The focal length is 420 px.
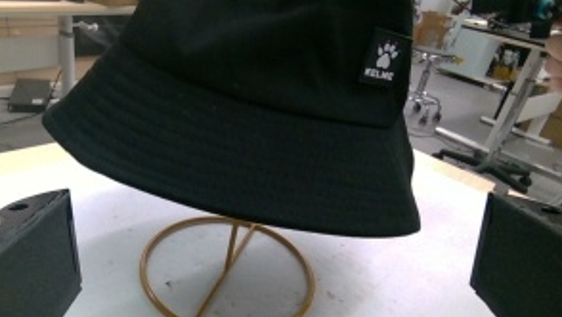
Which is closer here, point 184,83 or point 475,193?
point 184,83

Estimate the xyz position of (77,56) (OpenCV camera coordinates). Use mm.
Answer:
(-1341, -676, 2634)

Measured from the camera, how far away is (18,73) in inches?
92.05

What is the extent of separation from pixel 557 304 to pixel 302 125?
18.1 cm

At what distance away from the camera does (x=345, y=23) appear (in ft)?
0.839

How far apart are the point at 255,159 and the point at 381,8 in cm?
12.3

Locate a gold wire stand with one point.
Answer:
(228, 277)

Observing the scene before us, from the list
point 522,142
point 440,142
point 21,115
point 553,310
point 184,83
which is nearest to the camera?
point 553,310

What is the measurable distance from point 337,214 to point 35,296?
0.175 meters

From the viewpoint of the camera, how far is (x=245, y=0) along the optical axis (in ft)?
0.815

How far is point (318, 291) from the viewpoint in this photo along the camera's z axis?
38.0 centimetres

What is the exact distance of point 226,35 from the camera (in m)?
0.236

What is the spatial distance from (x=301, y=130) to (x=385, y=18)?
0.089m

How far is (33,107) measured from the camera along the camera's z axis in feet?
6.743

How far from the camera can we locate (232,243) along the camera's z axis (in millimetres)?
373

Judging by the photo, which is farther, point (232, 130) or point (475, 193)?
point (475, 193)

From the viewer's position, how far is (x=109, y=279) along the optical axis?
335 millimetres

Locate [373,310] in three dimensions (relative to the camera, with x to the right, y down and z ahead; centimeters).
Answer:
(8.2, 13.6, 37.3)
